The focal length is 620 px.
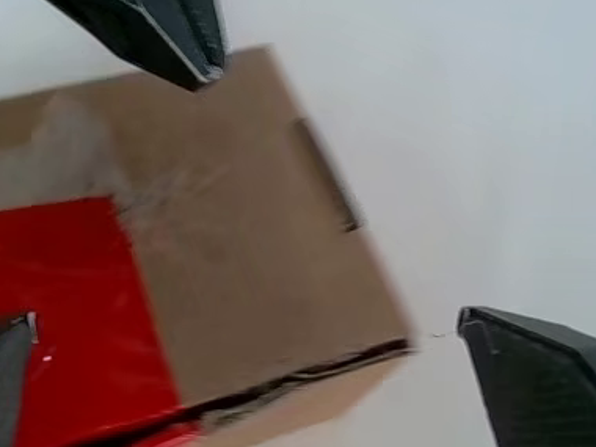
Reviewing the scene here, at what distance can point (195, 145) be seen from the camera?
145 millimetres

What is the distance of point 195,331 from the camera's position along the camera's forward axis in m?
0.121

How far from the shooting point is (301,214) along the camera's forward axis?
0.140m

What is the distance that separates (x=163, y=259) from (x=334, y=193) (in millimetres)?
42

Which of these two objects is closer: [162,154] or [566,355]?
[566,355]

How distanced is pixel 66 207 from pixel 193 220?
0.091 feet

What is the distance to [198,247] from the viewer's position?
132mm

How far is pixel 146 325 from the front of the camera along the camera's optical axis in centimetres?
11.9

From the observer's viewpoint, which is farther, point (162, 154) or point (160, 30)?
point (162, 154)

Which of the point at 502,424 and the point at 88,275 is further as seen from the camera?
the point at 88,275

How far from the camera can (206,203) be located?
13.7cm

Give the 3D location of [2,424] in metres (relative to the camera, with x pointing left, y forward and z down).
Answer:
(0.041, 0.078, 0.027)

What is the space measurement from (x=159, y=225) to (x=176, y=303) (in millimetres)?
19

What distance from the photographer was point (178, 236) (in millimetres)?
132

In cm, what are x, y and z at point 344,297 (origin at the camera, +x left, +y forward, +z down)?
(-0.9, 13.0, 1.6)

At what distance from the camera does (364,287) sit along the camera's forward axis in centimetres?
13.2

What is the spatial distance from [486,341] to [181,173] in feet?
0.251

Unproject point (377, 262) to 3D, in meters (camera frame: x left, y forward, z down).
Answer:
(-0.017, 0.136, 0.009)

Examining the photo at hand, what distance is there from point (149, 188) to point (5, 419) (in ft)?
0.221

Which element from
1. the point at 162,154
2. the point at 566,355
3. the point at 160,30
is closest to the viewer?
the point at 566,355

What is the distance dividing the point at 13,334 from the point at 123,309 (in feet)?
0.117

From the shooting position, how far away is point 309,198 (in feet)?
0.467

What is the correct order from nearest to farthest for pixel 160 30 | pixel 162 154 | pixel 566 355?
pixel 566 355, pixel 160 30, pixel 162 154
